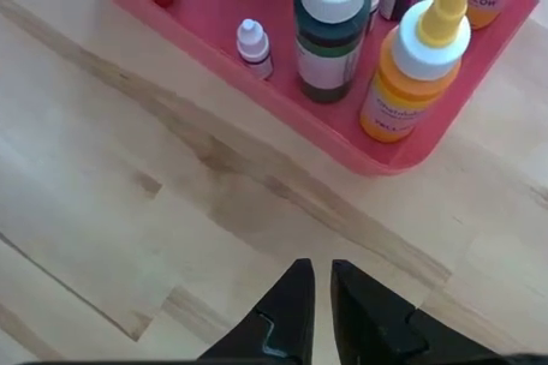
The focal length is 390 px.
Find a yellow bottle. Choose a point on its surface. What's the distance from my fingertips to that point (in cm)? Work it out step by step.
Where the fingertips would meet: at (329, 281), depth ≈ 10.9 cm
Yellow bottle: at (426, 43), depth ≈ 14.6 cm
Forward = object depth - fingertip depth = 14.6 - 10.9 = 3.7 cm
Right of the fingertips ≈ 4.0 cm
Down from the fingertips ≈ -8.2 cm
Straight-line distance = sqrt(forward^2 + right^2 + down^2) = sqrt(3.7^2 + 4.0^2 + (-8.2)^2) = 9.8 cm
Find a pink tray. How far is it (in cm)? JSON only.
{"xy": [198, 23], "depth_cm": 25.7}
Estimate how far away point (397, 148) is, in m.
0.24
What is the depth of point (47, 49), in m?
0.26
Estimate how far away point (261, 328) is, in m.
0.07
